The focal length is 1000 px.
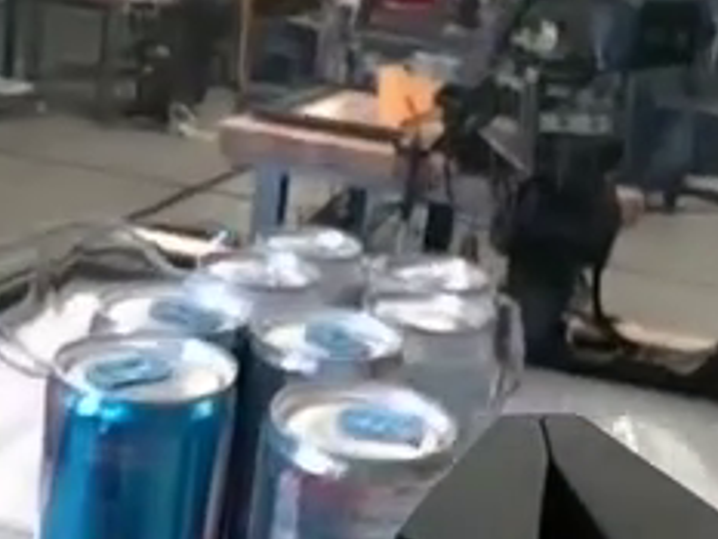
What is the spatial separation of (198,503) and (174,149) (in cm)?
401.9

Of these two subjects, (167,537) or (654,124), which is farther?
(654,124)

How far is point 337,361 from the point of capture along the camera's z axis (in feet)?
1.11

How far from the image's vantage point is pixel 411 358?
39.9 centimetres

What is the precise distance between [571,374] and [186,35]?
3583 mm

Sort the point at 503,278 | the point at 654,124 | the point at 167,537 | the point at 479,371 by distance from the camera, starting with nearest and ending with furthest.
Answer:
the point at 167,537
the point at 479,371
the point at 654,124
the point at 503,278

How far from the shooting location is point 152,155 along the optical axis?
419.2 cm

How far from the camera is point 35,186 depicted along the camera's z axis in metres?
3.92

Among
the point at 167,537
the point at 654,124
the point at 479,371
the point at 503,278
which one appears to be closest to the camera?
the point at 167,537

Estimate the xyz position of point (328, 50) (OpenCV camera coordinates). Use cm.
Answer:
(-10.7, -83.5, 387.1)

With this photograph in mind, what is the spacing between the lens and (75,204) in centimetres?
377.4

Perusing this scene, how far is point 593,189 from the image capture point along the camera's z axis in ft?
2.38

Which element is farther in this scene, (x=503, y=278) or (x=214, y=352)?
(x=503, y=278)

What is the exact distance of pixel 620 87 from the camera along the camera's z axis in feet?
1.99

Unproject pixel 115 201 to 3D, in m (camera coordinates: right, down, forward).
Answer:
(-0.892, -0.249, 3.831)

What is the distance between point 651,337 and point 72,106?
12.544 feet

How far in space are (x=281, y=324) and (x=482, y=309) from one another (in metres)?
0.12

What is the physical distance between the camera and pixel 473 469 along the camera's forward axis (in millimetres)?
88

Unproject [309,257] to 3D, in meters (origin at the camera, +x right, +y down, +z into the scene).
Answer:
(-0.023, -0.006, 0.507)

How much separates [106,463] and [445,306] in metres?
0.19

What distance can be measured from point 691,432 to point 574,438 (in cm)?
64.0

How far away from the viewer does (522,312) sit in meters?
0.78
